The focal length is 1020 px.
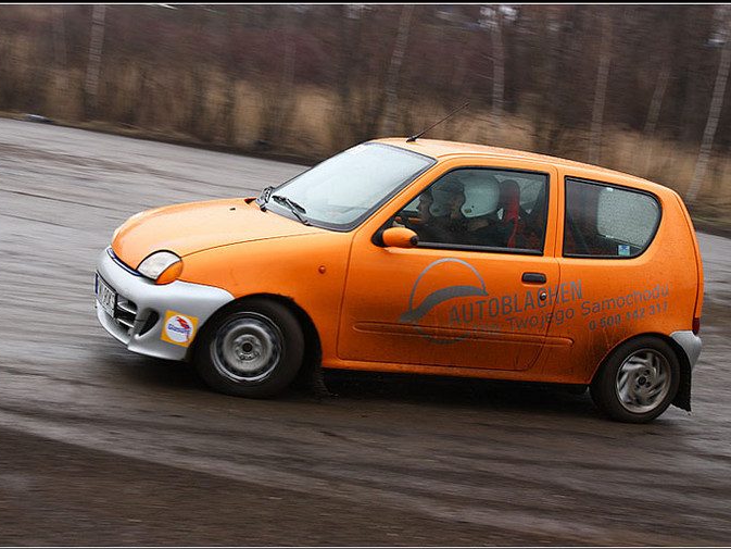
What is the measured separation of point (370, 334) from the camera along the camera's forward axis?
6.80m

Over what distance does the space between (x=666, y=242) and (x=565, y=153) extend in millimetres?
20112

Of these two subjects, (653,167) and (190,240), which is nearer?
(190,240)

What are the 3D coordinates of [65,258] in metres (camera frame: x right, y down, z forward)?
(-3.01, -0.16, 10.14)

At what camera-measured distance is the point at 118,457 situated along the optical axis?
17.7 feet

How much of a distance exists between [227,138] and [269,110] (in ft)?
5.72

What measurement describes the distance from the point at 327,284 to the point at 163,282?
1.06 m

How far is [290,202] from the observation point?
24.2 feet

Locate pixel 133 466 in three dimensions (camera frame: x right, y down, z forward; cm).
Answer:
(-122, 101, 532)

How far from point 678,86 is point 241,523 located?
27.6 metres

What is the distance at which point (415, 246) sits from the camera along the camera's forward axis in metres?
6.81

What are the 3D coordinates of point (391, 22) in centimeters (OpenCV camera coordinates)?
(74, -718, 2897)

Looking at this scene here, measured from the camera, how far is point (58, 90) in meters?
27.5

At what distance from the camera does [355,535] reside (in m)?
4.89

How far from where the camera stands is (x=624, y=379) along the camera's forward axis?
7486mm

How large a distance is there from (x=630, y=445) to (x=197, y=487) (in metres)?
3.29

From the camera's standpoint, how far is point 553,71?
2892 centimetres

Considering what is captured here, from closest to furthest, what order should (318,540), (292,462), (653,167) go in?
(318,540) < (292,462) < (653,167)

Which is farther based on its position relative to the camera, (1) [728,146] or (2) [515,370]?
(1) [728,146]

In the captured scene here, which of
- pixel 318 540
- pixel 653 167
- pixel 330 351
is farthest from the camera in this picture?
pixel 653 167

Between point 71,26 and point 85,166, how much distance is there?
14.5 metres

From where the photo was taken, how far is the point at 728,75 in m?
28.1

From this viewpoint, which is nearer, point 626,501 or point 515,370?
point 626,501
